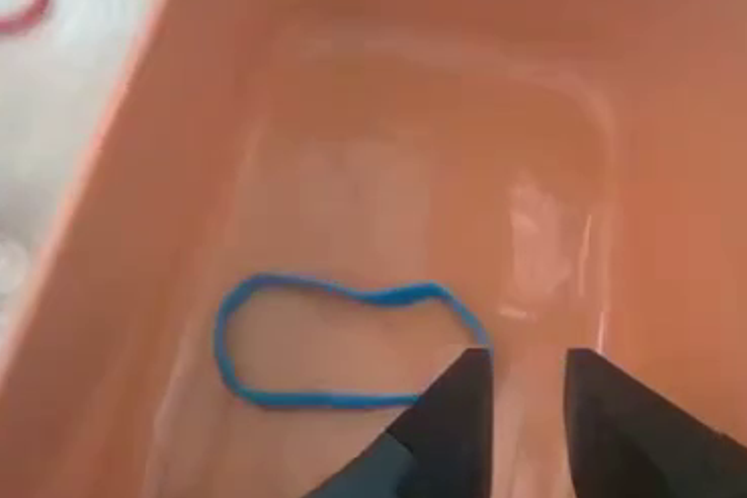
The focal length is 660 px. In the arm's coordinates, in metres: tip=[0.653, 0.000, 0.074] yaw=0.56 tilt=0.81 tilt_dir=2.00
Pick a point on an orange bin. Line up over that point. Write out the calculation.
Orange bin: at (703, 227)
Spot straight below the gripper: (466, 471)
Error right in the image ≈ 0.053 m
Error up in the image ≈ 0.053 m
Image right, in the arm's axes = (cos(yaw), sin(yaw)) = (cos(0.56), sin(0.56)) = (0.847, 0.531)
Image up, in the arm's axes = (-sin(yaw), cos(yaw)) = (-0.531, 0.847)
Move = error right × image right + error up × image up = 0.053 × (0.847, 0.531) + 0.053 × (-0.531, 0.847) = (0.017, 0.073) m
Goal = tip + move = (0.653, 0.000) + (0.017, 0.073) = (0.670, 0.073) m
Length of the move = √(0.017² + 0.073²) = 0.075 m
Lined up before the move (within 0.02 m)? 0.075 ≥ 0.02, so no
